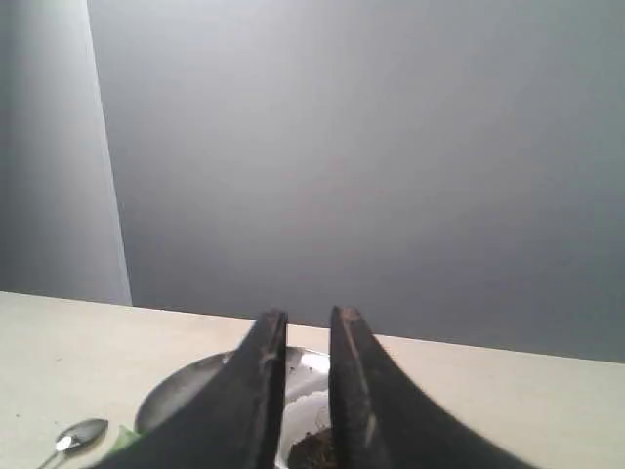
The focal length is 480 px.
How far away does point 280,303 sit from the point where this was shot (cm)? I'd say 108.6 cm.
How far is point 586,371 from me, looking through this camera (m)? Roughly 0.592 m.
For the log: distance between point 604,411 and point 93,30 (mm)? About 1154 mm apart.
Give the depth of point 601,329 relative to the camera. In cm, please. Depth: 82.4 cm.
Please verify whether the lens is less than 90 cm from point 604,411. yes
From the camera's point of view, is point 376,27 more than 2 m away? no
